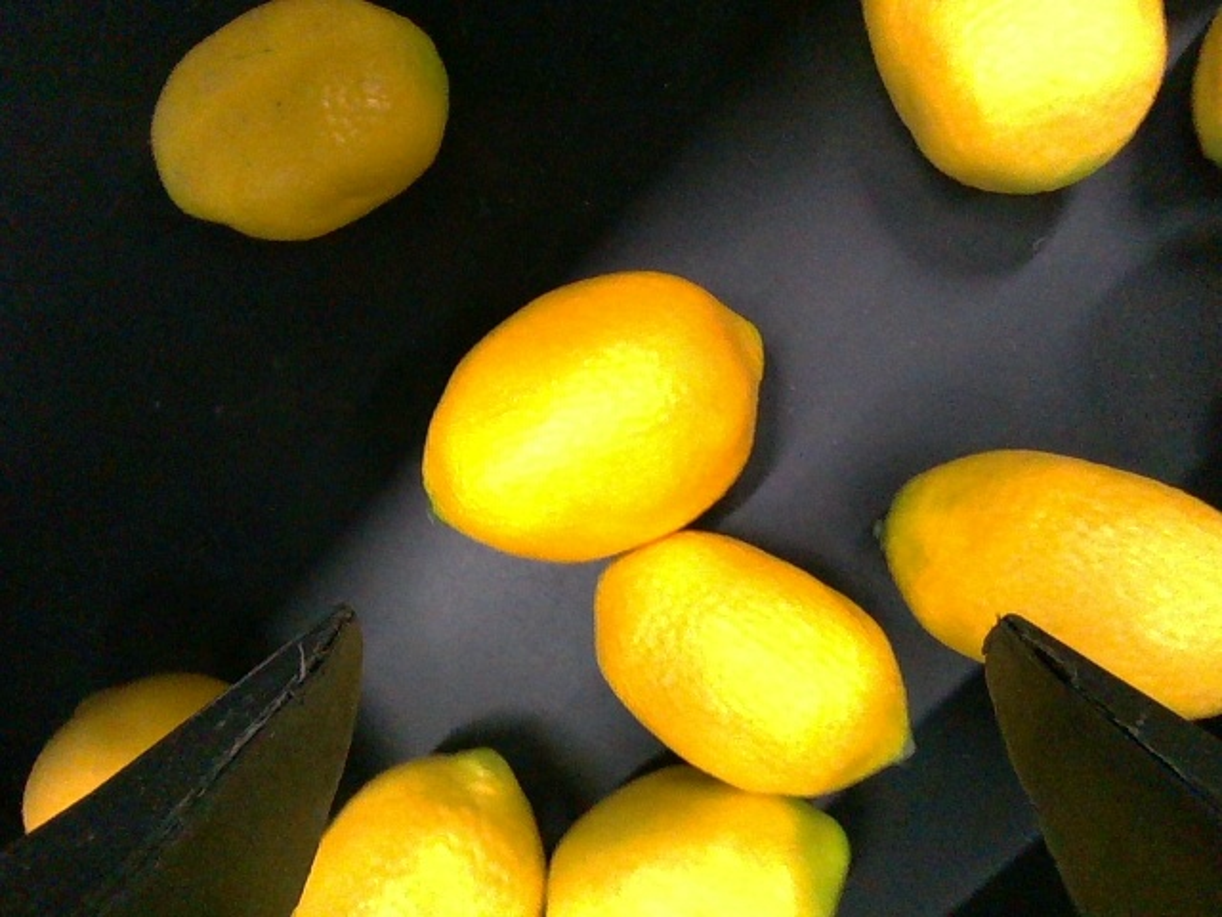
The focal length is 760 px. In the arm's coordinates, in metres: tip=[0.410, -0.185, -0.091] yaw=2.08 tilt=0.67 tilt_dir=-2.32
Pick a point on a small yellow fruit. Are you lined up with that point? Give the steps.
Small yellow fruit: pixel (739, 658)
Spot straight below the gripper: (717, 603)
Offset right in the picture ≈ 0.005 m
Offset up in the picture ≈ -0.011 m
Picture right, in the arm's axes = (cos(yaw), sin(yaw)) = (cos(2.08), sin(2.08)) = (-0.487, 0.873)
Picture up, in the arm's axes = (-sin(yaw), cos(yaw)) = (-0.873, -0.487)
Move = offset right × picture right + offset up × picture up = 0.005 × (-0.487, 0.873) + (-0.011) × (-0.873, -0.487) = (0.007, 0.010) m
Target = tip + move = (0.410, -0.185) + (0.007, 0.010) = (0.417, -0.175) m
Length of the move = √(0.007² + 0.010²) = 0.012 m
Lined up (within 0.02 m)? 0.012 < 0.02, so yes
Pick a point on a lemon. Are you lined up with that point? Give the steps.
Lemon: pixel (302, 113)
Spot straight below the gripper: (717, 603)
Offset right in the picture ≈ -0.101 m
Offset up in the picture ≈ 0.117 m
Picture right, in the arm's axes = (cos(yaw), sin(yaw)) = (cos(2.08), sin(2.08)) = (-0.487, 0.873)
Picture up, in the arm's axes = (-sin(yaw), cos(yaw)) = (-0.873, -0.487)
Move = offset right × picture right + offset up × picture up = -0.101 × (-0.487, 0.873) + 0.117 × (-0.873, -0.487) = (-0.053, -0.145) m
Target = tip + move = (0.410, -0.185) + (-0.053, -0.145) = (0.357, -0.330) m
Length of the move = √((-0.053)² + (-0.145)²) = 0.154 m
Lined up (within 0.02 m)? 0.154 ≥ 0.02, so no
